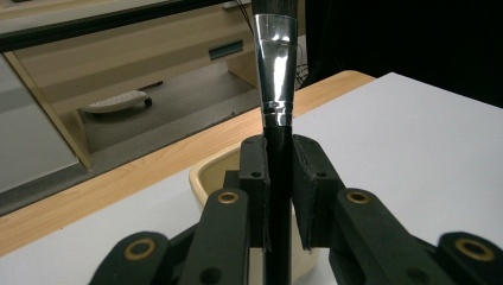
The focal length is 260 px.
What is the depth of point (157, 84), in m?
2.097
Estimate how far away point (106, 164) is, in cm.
137.8
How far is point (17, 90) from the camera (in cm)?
101.8
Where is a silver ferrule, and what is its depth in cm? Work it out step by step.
Position in the image: (274, 31)
Edges: (258, 70), (294, 70)
Size in the image = 294 − 258 = 36 px
True size ≈ 1.3 cm
Distance from the camera = focal length × true size / size in the image = 260 × 1.3 / 36 = 9.4 cm
